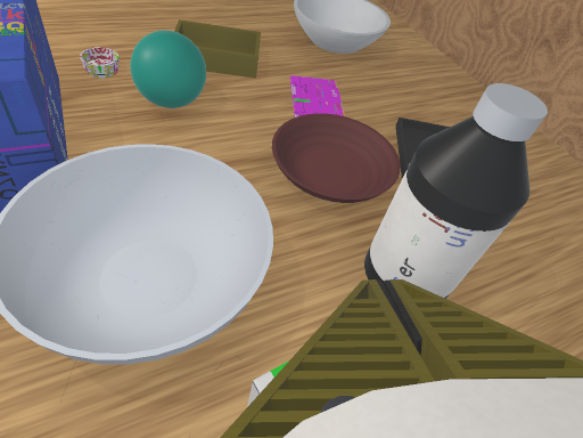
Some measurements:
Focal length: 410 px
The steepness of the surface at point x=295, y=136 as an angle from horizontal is 46°.
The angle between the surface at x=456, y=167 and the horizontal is 56°.
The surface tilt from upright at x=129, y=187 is 34°.
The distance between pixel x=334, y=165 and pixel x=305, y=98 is 11.0 cm.
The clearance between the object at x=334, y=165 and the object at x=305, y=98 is 2.7 cm.
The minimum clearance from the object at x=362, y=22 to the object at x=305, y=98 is 5.2 cm.
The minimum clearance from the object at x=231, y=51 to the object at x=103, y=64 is 5.0 cm.
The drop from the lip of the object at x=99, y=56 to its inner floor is 1.1 cm.
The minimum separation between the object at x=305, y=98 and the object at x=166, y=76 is 9.2 cm.
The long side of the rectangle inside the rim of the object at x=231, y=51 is 8.4 cm.
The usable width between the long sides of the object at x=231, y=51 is 5.0 cm.
